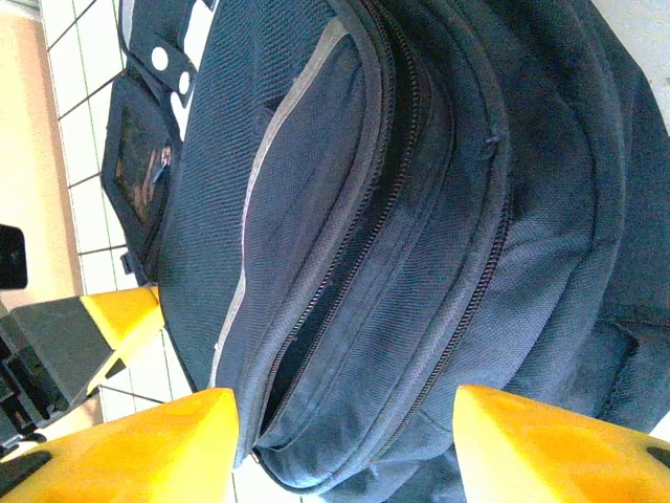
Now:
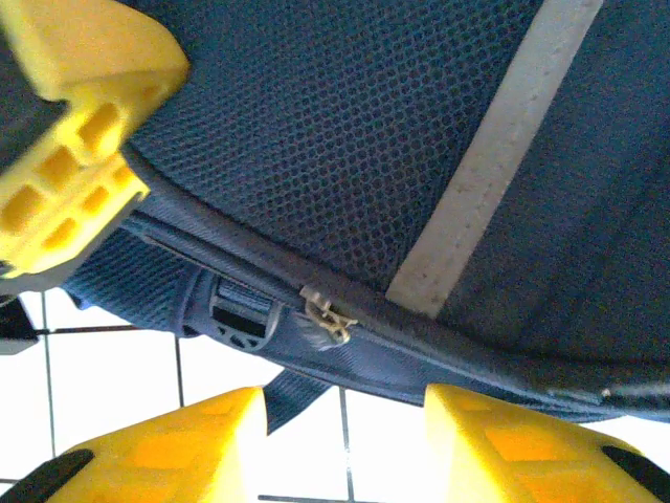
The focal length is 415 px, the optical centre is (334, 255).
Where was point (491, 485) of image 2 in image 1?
on the gripper
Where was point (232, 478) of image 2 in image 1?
on the gripper
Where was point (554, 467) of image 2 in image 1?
on the gripper
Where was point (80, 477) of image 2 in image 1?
on the gripper
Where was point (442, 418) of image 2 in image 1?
on the gripper
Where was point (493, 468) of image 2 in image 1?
on the gripper
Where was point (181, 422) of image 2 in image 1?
on the gripper
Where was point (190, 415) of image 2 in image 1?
on the gripper
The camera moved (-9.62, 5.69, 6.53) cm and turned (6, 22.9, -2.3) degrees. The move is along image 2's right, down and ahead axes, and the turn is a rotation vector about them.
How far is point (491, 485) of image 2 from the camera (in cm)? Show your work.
Match in image 1: it moves with the camera, so can't triangulate
Depth ≈ 5.6 cm
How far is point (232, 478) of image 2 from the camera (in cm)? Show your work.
Match in image 1: it moves with the camera, so can't triangulate
Depth ≈ 7.1 cm
